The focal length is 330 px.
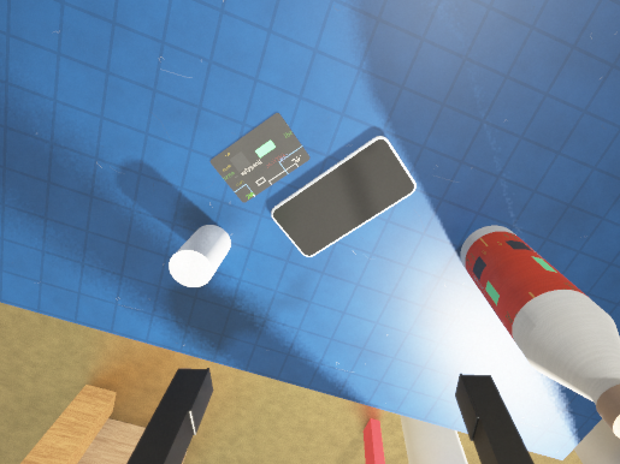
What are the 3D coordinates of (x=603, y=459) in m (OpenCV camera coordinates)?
(0.437, 0.337, 0.482)

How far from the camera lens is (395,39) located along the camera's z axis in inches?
10.94

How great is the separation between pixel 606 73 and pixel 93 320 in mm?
604

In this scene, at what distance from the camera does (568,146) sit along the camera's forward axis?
30.2 centimetres

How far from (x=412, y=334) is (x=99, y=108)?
1.355ft

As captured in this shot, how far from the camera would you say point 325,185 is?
0.33m

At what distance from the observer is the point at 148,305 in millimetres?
421

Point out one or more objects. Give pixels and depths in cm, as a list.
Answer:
- phone (344, 197): 33.5 cm
- cylinder (200, 256): 31.9 cm
- card (260, 158): 33.3 cm
- bottle (561, 331): 21.5 cm

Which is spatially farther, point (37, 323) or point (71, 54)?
point (37, 323)

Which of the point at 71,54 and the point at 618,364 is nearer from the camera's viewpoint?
the point at 618,364

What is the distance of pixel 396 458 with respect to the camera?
6.226 feet

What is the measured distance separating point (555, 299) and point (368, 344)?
0.773ft

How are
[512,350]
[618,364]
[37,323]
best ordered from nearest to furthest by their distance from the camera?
[618,364], [512,350], [37,323]

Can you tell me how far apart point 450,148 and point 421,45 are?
9.9 cm

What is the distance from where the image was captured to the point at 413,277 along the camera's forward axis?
376mm

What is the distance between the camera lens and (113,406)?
6.105ft

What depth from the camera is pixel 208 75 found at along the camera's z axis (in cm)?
30.5

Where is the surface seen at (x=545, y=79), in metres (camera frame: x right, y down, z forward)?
(0.216, -0.139, 0.279)
